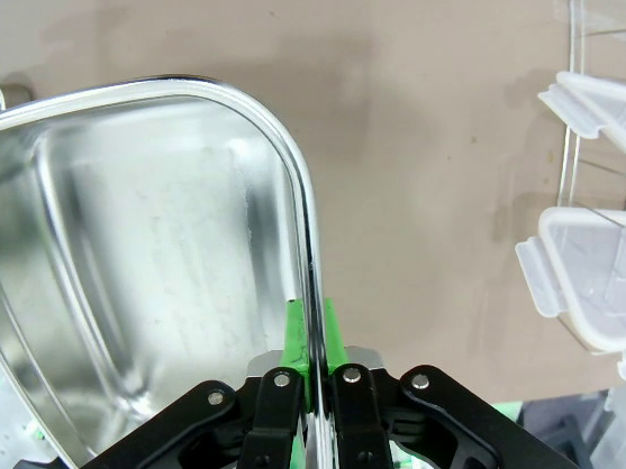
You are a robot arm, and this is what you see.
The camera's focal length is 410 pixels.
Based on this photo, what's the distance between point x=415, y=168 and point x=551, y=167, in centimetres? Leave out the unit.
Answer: 13.1
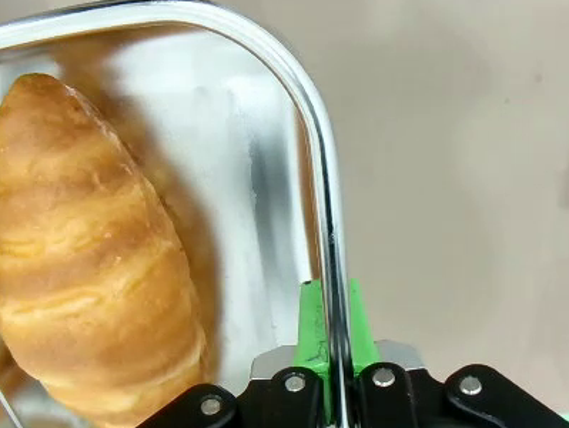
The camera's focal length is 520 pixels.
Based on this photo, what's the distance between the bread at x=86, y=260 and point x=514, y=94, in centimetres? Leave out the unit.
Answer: 28.6
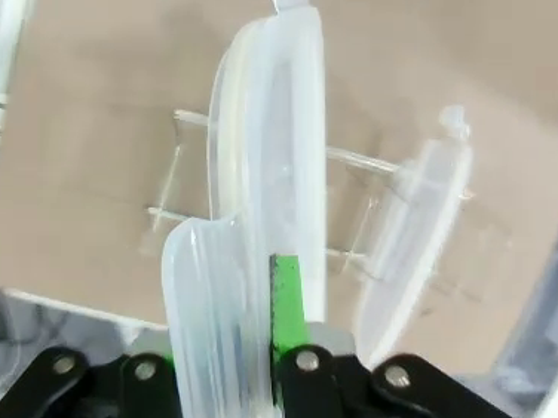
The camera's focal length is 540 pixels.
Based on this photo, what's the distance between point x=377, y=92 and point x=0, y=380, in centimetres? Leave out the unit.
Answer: 146.2
